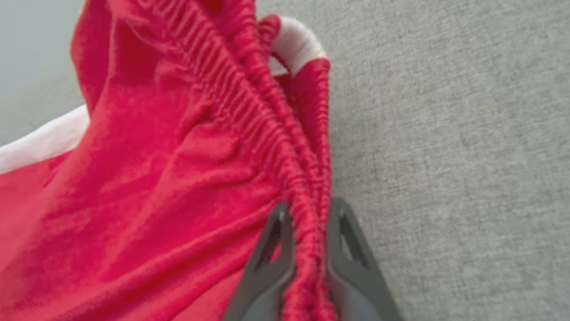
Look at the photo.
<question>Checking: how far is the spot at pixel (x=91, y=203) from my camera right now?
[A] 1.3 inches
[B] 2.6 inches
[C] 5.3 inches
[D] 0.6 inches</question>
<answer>C</answer>
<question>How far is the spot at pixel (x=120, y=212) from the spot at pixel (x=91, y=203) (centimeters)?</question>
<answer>1.1 centimeters</answer>
